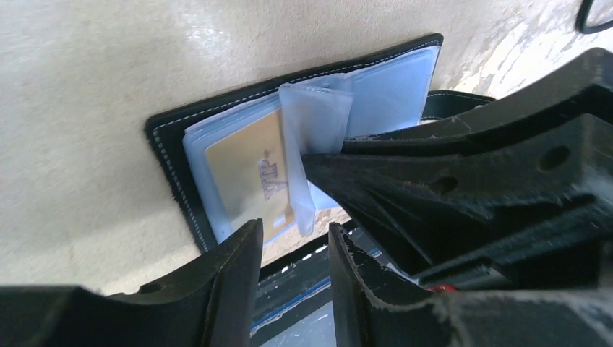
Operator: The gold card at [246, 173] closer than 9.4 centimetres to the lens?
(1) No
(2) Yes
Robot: 1
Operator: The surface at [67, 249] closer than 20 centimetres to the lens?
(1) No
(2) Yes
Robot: 2
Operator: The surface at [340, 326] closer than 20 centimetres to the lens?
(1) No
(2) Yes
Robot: 2
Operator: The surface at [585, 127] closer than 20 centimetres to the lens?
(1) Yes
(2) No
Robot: 1
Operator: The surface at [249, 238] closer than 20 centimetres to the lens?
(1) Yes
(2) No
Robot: 1
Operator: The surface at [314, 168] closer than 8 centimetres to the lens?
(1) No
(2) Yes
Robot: 1
